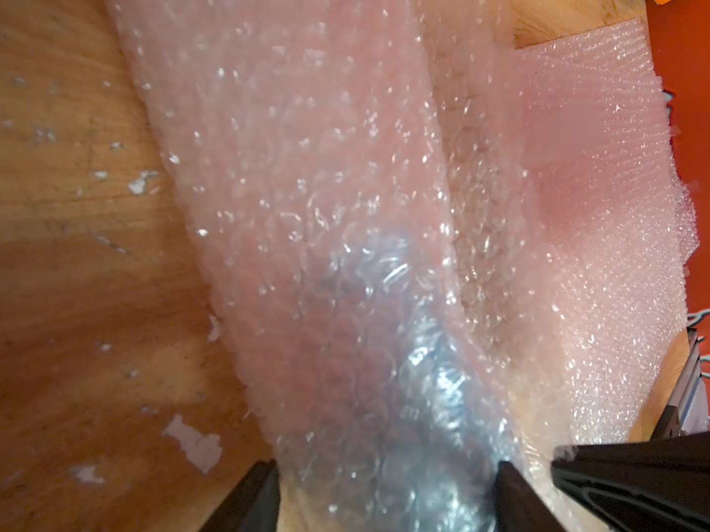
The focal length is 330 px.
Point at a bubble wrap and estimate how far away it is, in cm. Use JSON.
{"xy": [618, 208], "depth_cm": 30.6}
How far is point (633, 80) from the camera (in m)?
0.365
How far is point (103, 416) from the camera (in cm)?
8.6
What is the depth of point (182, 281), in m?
0.098
